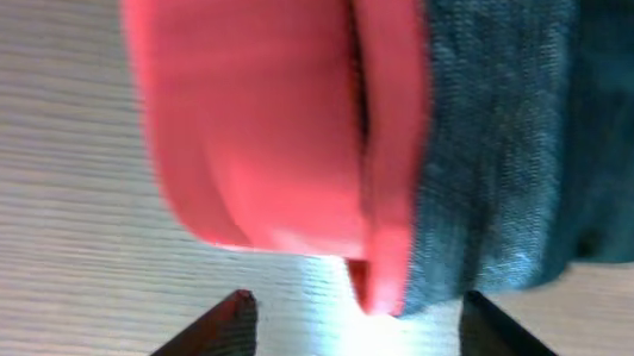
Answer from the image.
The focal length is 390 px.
jaw tip to the black fabric at <626, 137> distance	10.8 centimetres.
